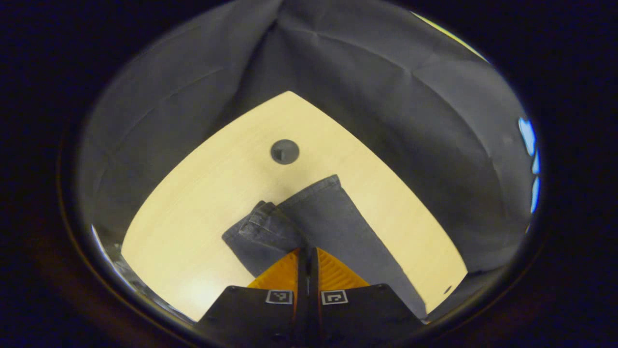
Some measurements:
please estimate depth for the light wooden table at [193, 207]

approx. 18.8 cm

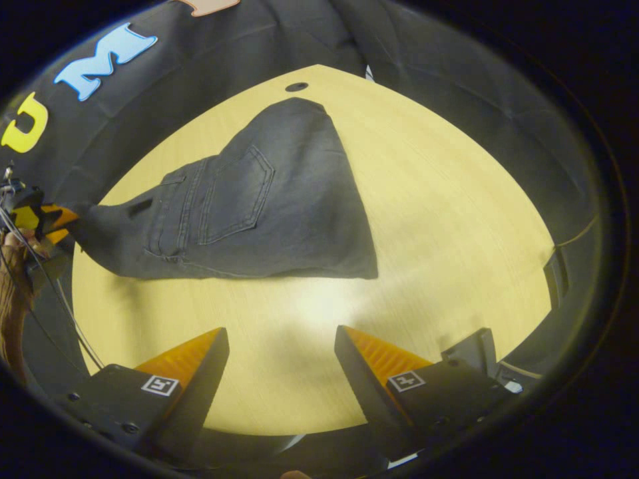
please estimate depth for the worktop at [452, 219]

approx. 20.0 cm

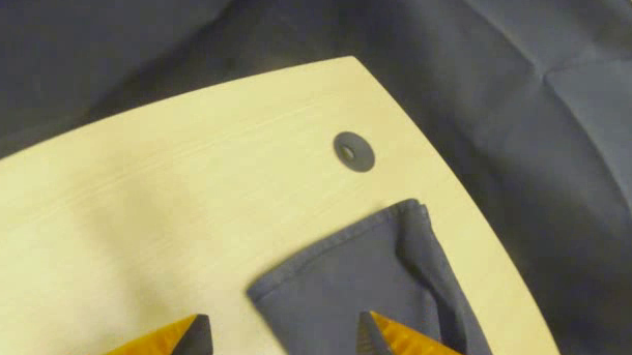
please estimate depth for the wooden table at [123, 213]

approx. 22.8 cm

